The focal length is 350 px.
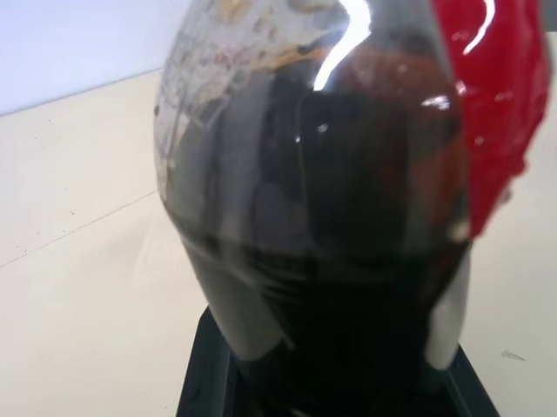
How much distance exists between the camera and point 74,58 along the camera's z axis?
485 millimetres

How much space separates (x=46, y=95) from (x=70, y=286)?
0.42 meters

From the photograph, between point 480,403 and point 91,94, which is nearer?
point 480,403

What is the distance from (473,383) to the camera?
0.07 m

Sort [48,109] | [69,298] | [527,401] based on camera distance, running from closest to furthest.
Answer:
[527,401] → [69,298] → [48,109]

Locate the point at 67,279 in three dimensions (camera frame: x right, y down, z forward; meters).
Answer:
(-0.113, 0.037, 0.182)

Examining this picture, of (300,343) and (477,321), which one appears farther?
(477,321)

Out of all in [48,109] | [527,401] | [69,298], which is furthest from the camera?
[48,109]

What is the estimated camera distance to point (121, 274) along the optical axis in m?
0.18

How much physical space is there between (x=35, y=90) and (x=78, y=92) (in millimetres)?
54

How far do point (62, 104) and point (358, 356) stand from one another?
0.49 metres

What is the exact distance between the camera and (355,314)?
0.07 metres

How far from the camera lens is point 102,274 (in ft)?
0.60

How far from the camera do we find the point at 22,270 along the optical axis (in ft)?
0.62

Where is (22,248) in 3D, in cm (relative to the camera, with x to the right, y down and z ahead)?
(-15.6, 2.3, 20.7)

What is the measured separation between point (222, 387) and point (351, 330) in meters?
0.03

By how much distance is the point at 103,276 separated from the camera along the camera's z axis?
18.2cm

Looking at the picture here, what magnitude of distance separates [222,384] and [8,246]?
213 mm

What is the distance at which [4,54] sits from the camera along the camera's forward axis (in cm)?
43.6

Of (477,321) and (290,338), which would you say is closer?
(290,338)

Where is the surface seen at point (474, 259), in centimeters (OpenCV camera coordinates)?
(9.8, 2.4, 17.0)

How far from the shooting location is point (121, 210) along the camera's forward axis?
23.0 cm
